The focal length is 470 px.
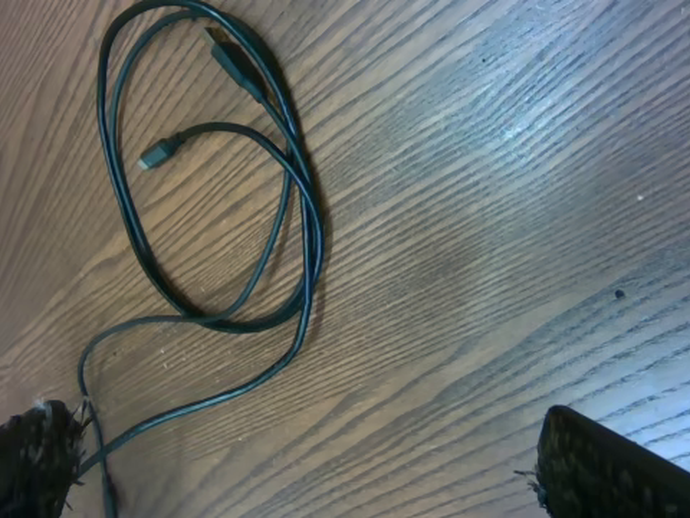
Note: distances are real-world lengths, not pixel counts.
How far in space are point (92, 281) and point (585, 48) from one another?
33.0 cm

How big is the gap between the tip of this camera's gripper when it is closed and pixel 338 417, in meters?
0.18

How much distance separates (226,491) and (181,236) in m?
0.18

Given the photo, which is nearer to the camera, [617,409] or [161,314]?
[617,409]

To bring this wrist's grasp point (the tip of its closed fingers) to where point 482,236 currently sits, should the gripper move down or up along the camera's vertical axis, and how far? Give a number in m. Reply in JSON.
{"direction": "up", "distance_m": 0.044}

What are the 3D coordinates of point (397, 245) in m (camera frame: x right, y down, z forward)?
(0.025, -0.007, 0.230)

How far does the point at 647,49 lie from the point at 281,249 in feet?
0.60

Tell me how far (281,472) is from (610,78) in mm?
273

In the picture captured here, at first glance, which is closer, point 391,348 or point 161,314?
point 391,348

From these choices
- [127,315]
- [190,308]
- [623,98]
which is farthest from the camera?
[127,315]

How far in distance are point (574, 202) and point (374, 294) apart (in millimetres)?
100

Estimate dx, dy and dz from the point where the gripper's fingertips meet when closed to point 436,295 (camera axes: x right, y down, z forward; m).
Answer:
(0.050, -0.017, 0.133)

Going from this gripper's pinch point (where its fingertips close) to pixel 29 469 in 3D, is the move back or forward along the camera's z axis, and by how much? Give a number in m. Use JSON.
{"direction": "back", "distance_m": 0.020}

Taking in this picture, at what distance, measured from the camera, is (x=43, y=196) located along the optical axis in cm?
33.5

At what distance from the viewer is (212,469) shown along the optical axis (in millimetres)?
322

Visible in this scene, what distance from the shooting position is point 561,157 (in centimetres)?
19.4

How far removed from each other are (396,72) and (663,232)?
0.13 meters

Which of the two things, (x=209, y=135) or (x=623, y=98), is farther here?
(x=209, y=135)

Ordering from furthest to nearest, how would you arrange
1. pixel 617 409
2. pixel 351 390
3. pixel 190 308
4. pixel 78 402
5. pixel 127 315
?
pixel 78 402 > pixel 127 315 > pixel 190 308 > pixel 351 390 > pixel 617 409

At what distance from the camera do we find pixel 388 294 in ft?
0.78

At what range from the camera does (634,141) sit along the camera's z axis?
0.18m

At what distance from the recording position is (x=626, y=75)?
179mm

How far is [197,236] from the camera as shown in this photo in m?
0.28

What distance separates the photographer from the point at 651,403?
0.20m

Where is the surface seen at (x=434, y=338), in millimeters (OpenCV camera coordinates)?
(44, 39, 233)

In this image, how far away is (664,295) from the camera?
0.19 metres

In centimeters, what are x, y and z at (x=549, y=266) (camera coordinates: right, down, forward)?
(8.7, 0.3, 20.4)
